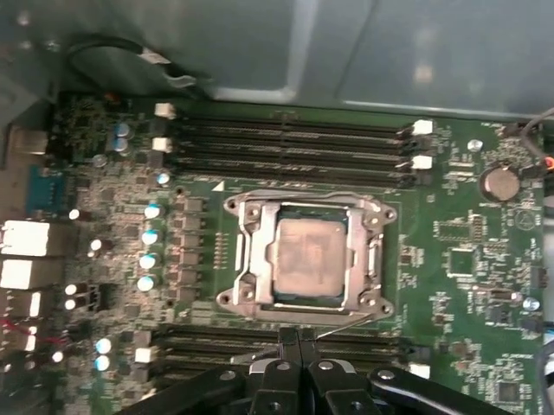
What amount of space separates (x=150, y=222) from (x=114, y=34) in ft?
0.327

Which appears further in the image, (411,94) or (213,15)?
(411,94)

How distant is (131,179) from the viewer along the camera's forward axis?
0.205 m

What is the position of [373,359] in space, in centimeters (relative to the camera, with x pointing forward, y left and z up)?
(19.5, -5.6, -8.5)

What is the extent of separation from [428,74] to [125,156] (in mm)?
174

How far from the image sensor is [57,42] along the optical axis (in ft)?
0.512

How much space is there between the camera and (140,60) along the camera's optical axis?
172 millimetres

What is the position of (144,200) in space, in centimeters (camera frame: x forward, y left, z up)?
(20.4, 7.8, 0.7)

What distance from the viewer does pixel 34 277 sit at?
0.175m

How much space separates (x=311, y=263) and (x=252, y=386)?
96 millimetres

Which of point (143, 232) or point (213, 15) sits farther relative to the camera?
point (143, 232)

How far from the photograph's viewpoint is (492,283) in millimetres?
204

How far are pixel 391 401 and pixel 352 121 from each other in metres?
0.156

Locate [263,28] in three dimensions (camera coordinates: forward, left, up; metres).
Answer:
(0.145, 0.005, 0.078)

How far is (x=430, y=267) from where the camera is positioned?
204 millimetres

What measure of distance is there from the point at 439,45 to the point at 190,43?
0.364 ft

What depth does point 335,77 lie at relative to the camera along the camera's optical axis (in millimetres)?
176

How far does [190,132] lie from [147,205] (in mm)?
50

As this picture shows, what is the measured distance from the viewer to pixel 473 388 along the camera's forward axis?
0.654 feet

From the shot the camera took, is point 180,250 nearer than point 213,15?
No

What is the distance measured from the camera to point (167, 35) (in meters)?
0.155
